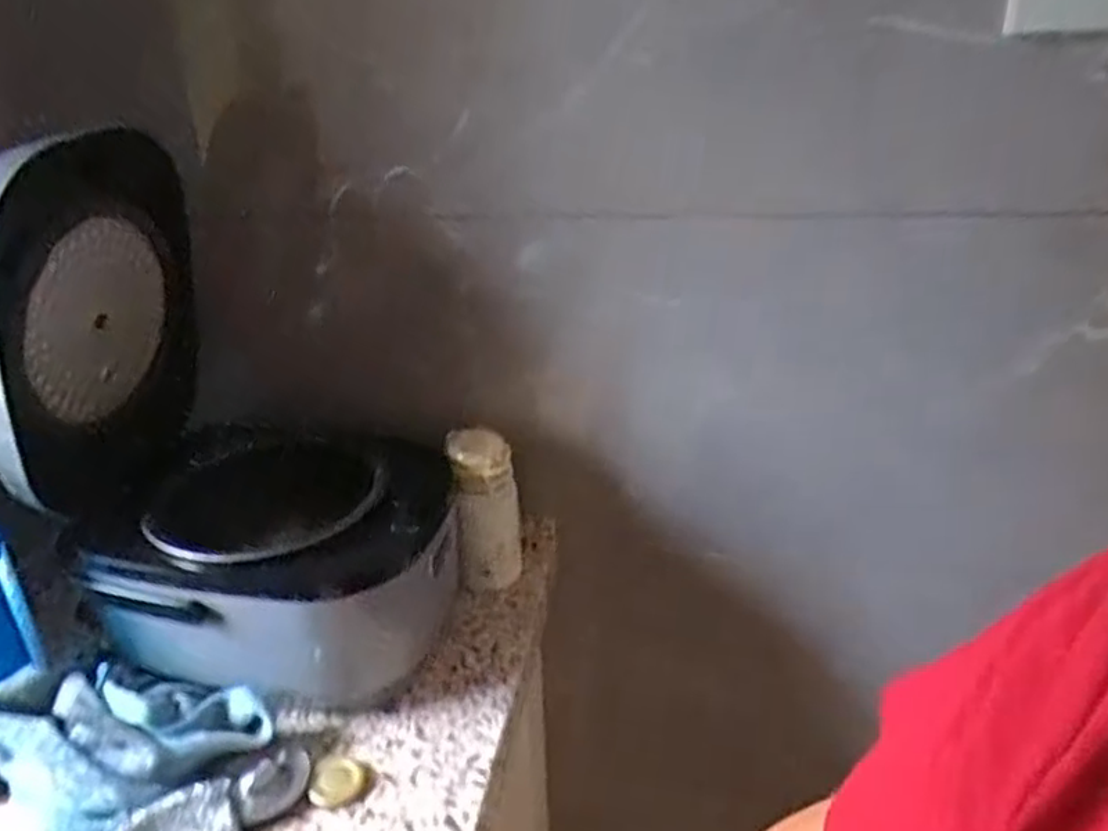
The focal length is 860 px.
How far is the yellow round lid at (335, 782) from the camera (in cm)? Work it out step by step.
Opposite edges: (310, 782), (370, 782)
True size ≈ 5.2 cm
Size in the image = 370 - 310 = 60 px
Distance = focal length * true size / size in the image = 860 * 5.2 / 60 = 74.5 cm
